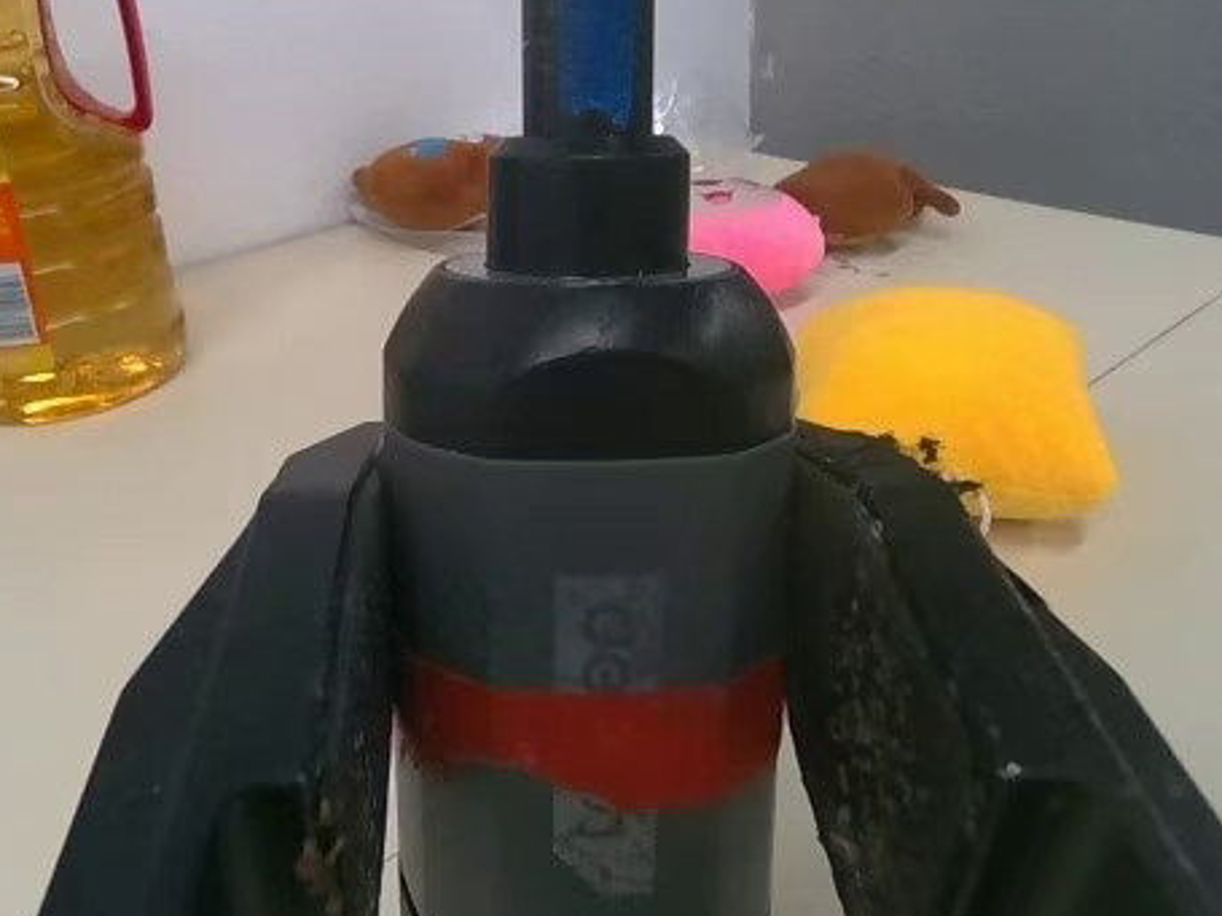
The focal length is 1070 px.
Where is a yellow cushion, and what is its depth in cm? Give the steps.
Pixel: (973, 372)
Edges: (824, 311), (1112, 462)
Span in the image = sqrt((1112 - 824)^2 + (462 - 311)^2) = 325 px
Physical span ≈ 9.7 cm
Depth = focal length * physical span / span in the image = 1070 * 9.7 / 325 = 31.9 cm
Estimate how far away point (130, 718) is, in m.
0.066
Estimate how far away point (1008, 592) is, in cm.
6.8
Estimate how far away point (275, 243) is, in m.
0.578
